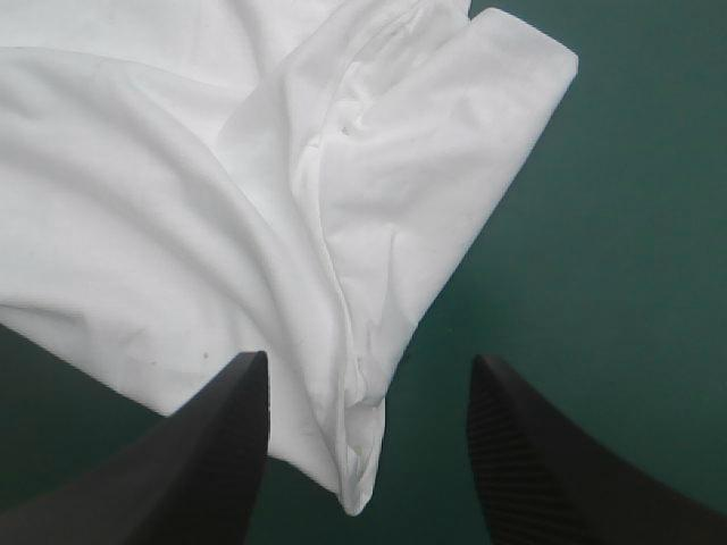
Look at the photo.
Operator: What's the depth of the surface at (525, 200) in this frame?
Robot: 11.3 inches
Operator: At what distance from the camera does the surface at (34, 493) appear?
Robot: 12.2 inches
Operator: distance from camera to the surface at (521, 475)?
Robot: 3.4 inches
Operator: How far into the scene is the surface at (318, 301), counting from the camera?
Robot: 11.5 inches
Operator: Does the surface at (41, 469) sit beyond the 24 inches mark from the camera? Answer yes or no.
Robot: no
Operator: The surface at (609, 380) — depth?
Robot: 11.1 inches
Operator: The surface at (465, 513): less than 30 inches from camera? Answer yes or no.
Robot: yes
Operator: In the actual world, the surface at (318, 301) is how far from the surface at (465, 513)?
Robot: 5.2 inches
